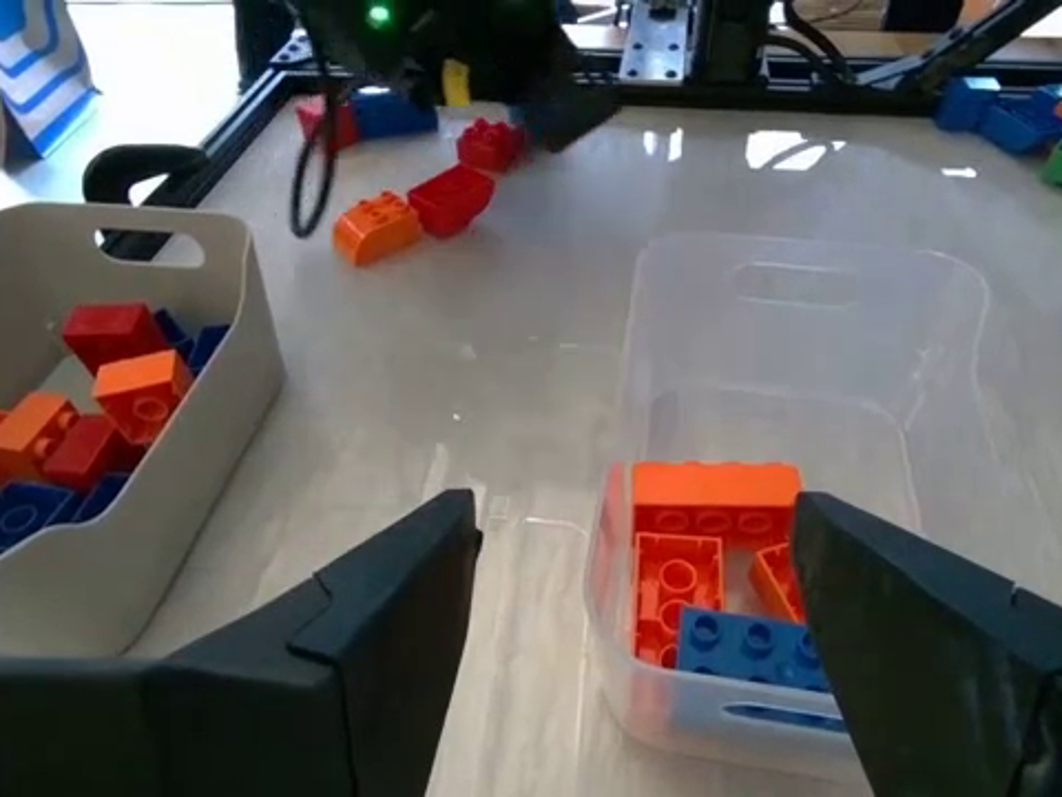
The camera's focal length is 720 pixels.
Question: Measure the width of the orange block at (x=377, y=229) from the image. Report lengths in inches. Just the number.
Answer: 1.5

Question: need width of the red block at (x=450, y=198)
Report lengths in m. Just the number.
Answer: 0.052

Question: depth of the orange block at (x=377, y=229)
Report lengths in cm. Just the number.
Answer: 43.0

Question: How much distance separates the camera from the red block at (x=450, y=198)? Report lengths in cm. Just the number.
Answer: 44.7

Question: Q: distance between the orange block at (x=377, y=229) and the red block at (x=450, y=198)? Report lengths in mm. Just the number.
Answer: 51

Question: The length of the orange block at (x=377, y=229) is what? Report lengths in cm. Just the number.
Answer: 5.3

